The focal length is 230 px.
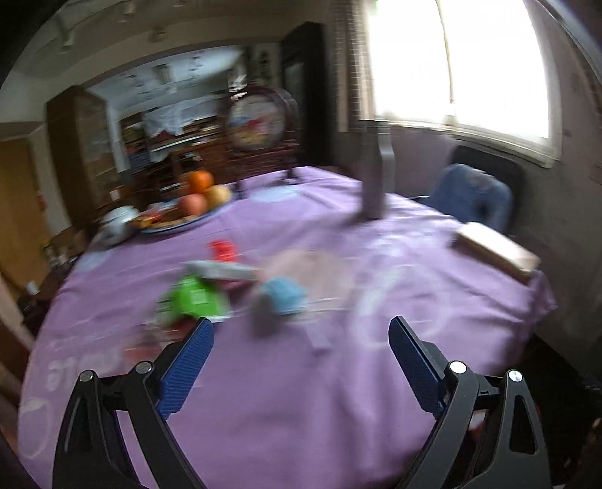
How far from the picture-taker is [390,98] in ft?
3.723

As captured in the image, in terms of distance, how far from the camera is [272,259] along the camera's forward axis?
1.205 feet

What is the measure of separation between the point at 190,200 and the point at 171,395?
1.845 ft

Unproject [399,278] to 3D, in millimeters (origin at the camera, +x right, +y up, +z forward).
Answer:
(132, -32, 296)

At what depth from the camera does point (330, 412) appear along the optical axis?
15.4cm

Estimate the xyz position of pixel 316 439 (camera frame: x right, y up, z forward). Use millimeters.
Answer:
(11, -139, 135)

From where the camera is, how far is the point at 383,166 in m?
0.411

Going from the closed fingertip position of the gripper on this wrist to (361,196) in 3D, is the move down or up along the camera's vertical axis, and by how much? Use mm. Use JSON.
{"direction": "up", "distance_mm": 158}

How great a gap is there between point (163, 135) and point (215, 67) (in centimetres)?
184.2

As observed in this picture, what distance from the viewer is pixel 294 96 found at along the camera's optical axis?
5.499 ft

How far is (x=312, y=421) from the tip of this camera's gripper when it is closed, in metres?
0.098

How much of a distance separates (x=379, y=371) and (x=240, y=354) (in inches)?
5.51

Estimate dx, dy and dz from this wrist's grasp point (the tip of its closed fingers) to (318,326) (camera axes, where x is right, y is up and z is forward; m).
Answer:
(0.018, -0.042, 0.115)

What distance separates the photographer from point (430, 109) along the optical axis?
3.013ft

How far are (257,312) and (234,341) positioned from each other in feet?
0.166

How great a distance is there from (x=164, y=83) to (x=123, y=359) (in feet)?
15.122

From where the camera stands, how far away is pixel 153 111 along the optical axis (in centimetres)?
338.7

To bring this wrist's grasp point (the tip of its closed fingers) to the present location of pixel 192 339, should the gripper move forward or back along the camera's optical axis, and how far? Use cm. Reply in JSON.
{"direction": "back", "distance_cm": 4.2}

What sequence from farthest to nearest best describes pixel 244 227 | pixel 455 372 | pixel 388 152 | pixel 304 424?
pixel 244 227 → pixel 388 152 → pixel 304 424 → pixel 455 372

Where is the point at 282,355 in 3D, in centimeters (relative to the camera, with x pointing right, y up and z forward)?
(-2.0, -10.0, 21.6)

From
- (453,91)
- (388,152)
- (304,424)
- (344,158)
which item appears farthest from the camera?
(344,158)

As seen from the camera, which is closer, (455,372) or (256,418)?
(455,372)

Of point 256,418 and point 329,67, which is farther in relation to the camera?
point 329,67

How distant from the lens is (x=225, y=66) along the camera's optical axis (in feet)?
9.646

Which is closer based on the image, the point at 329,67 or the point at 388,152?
the point at 388,152

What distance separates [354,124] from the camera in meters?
1.252

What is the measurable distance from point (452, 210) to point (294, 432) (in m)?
1.027
